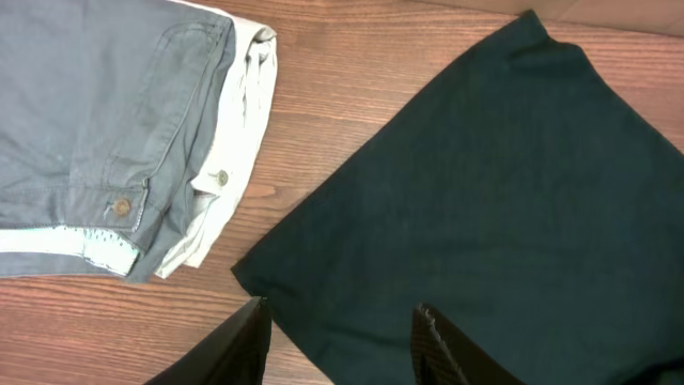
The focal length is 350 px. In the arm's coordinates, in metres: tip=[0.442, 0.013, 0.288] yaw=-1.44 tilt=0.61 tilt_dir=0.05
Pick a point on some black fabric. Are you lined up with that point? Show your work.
Black fabric: at (497, 214)
Spot straight below the gripper: (327, 265)
Error right in the image ≈ 0.195 m
Error up in the image ≈ 0.059 m
Image right, in the arm's axes = (cos(yaw), sin(yaw)) = (cos(-1.44), sin(-1.44)) = (0.130, -0.991)
Image up, in the arm's axes = (-sin(yaw), cos(yaw)) = (0.991, 0.130)
Move = error right * image right + error up * image up = 0.195 * (0.130, -0.991) + 0.059 * (0.991, 0.130) = (0.084, -0.186) m
Target = tip + move = (0.442, 0.013) + (0.084, -0.186) = (0.526, -0.173) m
Distance to move = sqrt(0.084^2 + (-0.186)^2) = 0.204 m
Lined up (within 0.02 m)? 0.204 >= 0.02, so no
